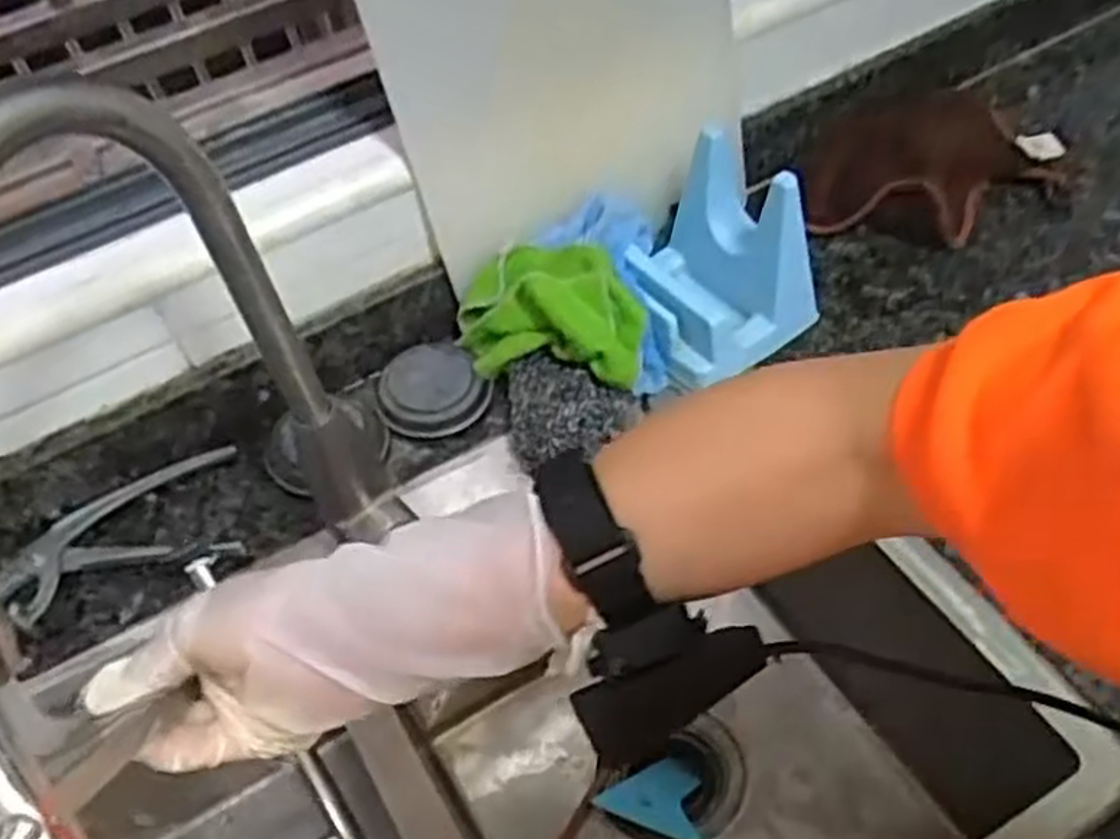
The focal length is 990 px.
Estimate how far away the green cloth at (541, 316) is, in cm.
68.5
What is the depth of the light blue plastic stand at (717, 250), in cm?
69.1
